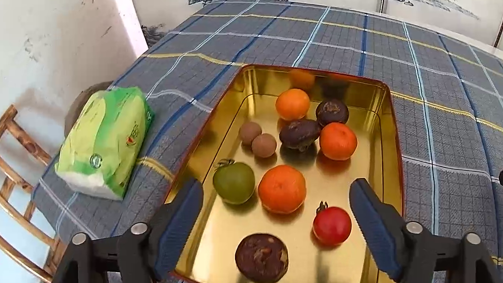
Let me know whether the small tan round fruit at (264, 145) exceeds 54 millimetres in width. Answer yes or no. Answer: no
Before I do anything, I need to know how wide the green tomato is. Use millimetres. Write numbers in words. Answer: thirty-seven millimetres
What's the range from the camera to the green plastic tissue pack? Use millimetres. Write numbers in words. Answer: one hundred ninety-three millimetres
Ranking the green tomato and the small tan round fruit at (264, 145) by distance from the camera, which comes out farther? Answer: the small tan round fruit
